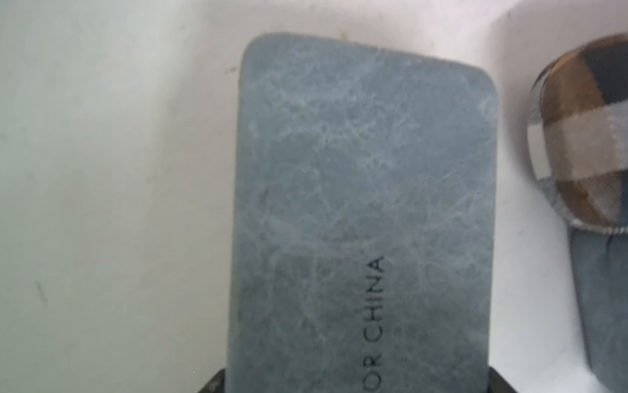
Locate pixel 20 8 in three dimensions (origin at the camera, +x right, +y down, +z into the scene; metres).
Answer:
(-0.077, -0.047, 0.097)

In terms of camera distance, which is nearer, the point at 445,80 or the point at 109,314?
the point at 445,80

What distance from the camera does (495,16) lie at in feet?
0.36

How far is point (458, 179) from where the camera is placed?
73 millimetres

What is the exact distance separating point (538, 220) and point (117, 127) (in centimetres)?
14.7

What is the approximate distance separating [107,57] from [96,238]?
0.05 metres

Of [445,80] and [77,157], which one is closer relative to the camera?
[445,80]

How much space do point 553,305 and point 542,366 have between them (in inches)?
0.93

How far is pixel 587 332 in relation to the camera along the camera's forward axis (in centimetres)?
10.9

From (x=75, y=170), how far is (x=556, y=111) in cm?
14.3

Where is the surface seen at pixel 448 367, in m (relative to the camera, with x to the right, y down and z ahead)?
(0.033, 0.039, 0.070)

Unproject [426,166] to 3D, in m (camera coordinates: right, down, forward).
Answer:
(0.028, -0.007, 0.073)

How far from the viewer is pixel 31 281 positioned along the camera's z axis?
0.316 feet

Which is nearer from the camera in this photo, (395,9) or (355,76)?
(355,76)

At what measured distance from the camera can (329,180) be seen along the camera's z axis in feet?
0.23

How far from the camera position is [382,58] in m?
0.07

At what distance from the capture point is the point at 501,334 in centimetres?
10.9

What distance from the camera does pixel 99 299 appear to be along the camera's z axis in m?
0.10

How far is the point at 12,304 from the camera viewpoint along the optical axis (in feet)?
0.32

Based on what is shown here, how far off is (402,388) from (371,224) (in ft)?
0.12

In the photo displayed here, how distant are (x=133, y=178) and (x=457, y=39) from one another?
0.375 ft
